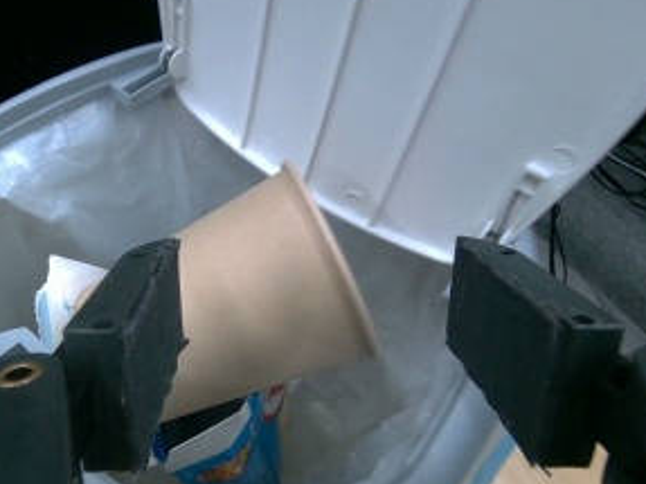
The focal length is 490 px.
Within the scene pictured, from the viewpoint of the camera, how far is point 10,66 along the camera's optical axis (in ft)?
3.35

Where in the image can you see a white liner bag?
(23, 203)

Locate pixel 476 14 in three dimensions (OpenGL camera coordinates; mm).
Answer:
(41, 61, -135)

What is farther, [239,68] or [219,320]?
[239,68]

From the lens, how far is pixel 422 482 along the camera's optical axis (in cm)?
11.3

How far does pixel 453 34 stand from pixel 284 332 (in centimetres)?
9.5

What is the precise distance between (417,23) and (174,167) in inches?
5.36

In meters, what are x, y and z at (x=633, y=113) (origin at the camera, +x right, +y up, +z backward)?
(0.076, 0.032, -0.128)

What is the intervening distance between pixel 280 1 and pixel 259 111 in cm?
4.3

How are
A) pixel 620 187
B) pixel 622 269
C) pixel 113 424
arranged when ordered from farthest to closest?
pixel 620 187 > pixel 622 269 > pixel 113 424

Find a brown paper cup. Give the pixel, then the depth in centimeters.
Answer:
[271,289], 12.1 centimeters

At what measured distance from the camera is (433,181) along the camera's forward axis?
169mm

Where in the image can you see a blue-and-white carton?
[232,462]

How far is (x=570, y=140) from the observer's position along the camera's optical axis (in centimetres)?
14.0

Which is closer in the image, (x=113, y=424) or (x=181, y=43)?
(x=113, y=424)

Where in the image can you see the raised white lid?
(473, 77)

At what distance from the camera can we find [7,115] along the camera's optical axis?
0.16 metres

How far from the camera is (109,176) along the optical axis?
204 millimetres

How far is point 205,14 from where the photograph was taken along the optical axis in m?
0.18

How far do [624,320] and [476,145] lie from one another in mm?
1428

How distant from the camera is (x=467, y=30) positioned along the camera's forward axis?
0.14 m
